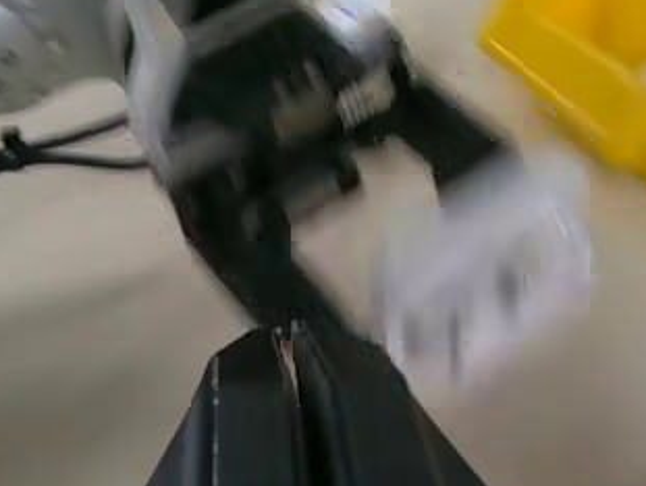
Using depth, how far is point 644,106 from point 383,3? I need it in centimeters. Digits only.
16.1
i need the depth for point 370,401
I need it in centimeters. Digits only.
7.4
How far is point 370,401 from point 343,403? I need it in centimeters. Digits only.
0.3
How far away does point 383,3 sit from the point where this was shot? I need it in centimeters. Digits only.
42.7
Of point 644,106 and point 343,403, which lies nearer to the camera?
point 343,403
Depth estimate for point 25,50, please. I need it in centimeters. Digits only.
26.4
